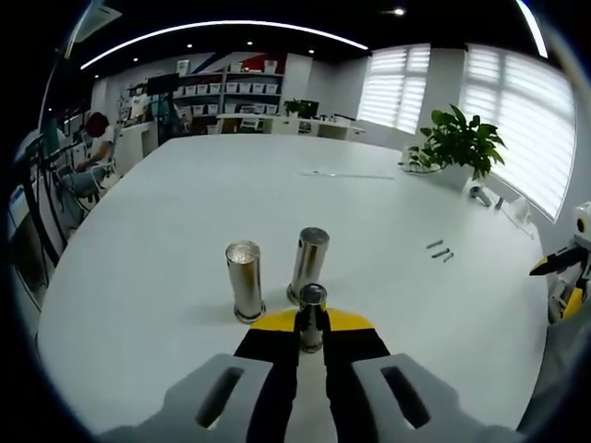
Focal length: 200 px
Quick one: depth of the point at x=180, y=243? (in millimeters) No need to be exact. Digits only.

184

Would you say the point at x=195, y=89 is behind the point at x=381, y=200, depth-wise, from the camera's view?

yes

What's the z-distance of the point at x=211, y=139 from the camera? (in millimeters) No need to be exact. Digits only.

670

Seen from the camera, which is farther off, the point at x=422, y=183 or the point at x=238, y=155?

point at x=422, y=183

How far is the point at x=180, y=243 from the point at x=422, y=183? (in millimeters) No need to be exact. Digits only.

679

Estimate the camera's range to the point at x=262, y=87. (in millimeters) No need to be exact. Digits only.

3919

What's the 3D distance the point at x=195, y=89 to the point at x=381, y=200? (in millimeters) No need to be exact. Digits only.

5280

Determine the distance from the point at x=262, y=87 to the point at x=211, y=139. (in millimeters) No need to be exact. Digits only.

4567

